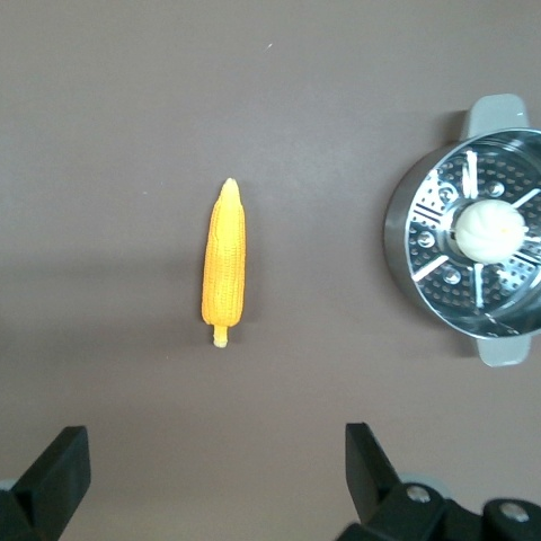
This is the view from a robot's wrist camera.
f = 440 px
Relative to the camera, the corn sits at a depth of 20.7 inches.
